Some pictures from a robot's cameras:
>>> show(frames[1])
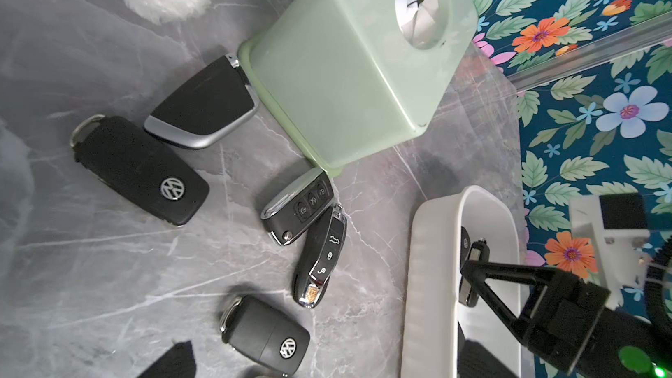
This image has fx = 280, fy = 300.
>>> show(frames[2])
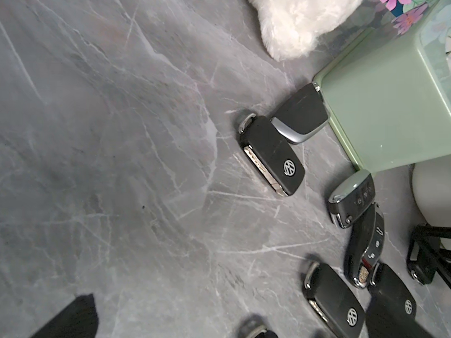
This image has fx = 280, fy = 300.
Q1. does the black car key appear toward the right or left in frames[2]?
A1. Right.

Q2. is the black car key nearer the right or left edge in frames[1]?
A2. Left.

